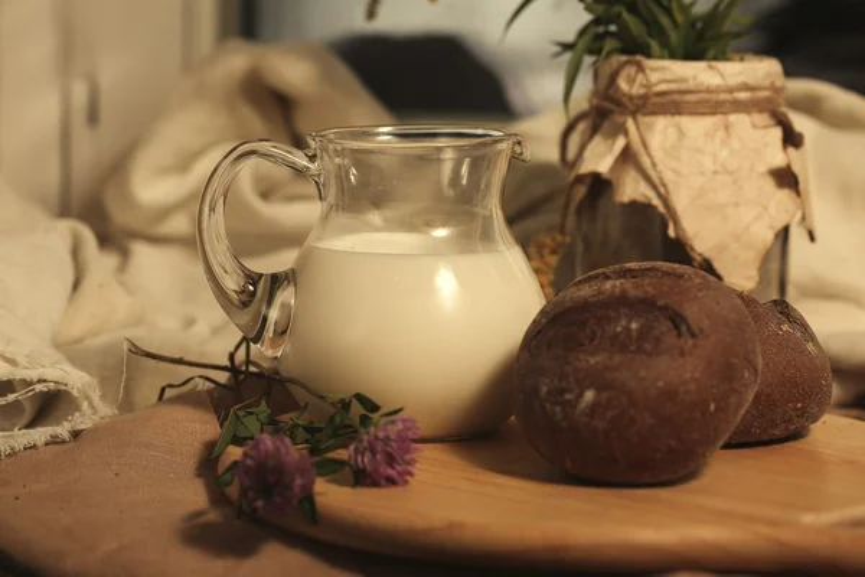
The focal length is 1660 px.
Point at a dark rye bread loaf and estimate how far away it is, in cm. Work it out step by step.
Pixel: (637, 372)
Opposite edges: (522, 427), (750, 320)
Size in the image = √((750 − 522)² + (427 − 320)²) = 252 px
Real size ≈ 10.4 cm
Distance from the camera = focal length × real size ÷ size in the image = 1660 × 10.4 ÷ 252 = 68.5 cm
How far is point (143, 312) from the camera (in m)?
1.04
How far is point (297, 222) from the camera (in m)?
1.09
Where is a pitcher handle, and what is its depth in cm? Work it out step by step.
Pixel: (222, 264)
Opposite edges: (242, 143), (265, 354)
Size in the image = √((265 − 242)² + (354 − 143)²) = 212 px
Real size ≈ 10.0 cm
Distance from the camera = focal length × real size ÷ size in the image = 1660 × 10.0 ÷ 212 = 78.3 cm
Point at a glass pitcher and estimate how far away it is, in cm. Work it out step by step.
Pixel: (391, 273)
Opposite edges: (227, 155), (512, 362)
Size in the image = √((512 − 227)² + (362 − 155)²) = 352 px
Real size ≈ 16.2 cm
Distance from the camera = focal length × real size ÷ size in the image = 1660 × 16.2 ÷ 352 = 76.4 cm
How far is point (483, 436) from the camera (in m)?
0.77
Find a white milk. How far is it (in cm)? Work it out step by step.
Pixel: (413, 325)
Opposite edges: (297, 302), (516, 348)
Size in the image = √((516 − 297)² + (348 − 302)²) = 224 px
Real size ≈ 10.1 cm
Distance from the camera = focal length × real size ÷ size in the image = 1660 × 10.1 ÷ 224 = 74.8 cm
